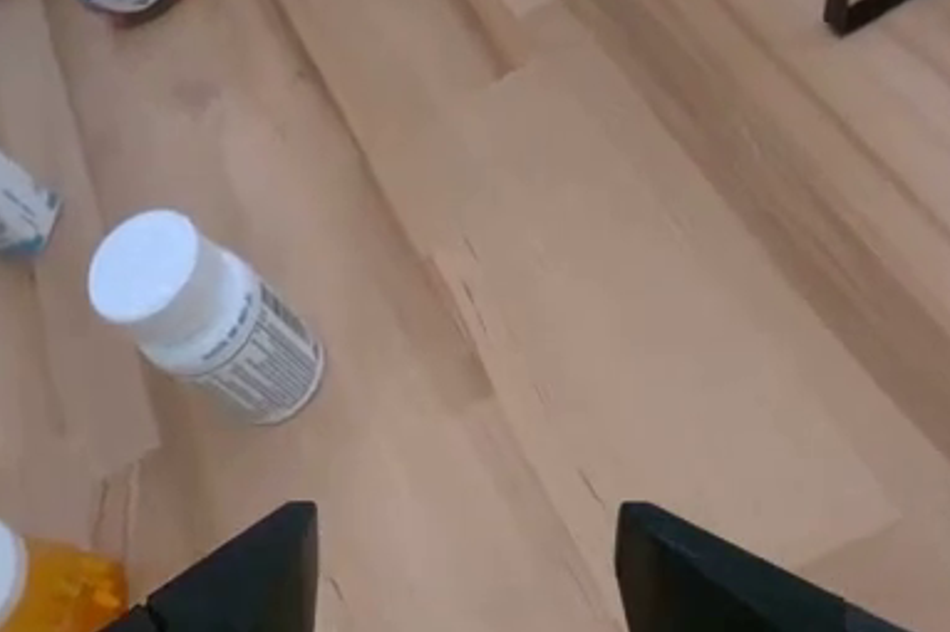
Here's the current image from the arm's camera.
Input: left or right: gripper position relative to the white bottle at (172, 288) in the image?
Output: right
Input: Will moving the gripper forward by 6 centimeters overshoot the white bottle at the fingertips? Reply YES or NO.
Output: NO
